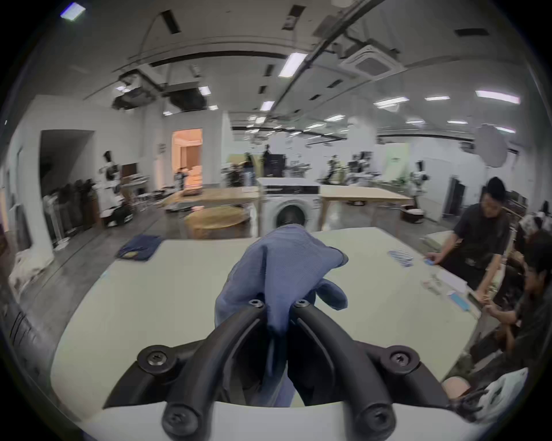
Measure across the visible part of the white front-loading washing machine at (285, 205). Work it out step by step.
Actual size ≈ 62.5 cm
Opposite edges: (260, 206), (321, 204)
Size in the image = √((321 - 260)² + (206 - 204)²) = 61 px
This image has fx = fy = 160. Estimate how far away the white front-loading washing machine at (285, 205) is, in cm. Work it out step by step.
Depth = focal length × actual size / size in the image = 160 × 62.5 / 61 = 163.9 cm
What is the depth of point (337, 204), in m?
4.538
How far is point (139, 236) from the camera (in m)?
0.849
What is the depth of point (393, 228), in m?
2.817
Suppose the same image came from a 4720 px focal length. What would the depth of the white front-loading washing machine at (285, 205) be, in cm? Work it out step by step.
Depth = focal length × actual size / size in the image = 4720 × 62.5 / 61 = 4836.1 cm
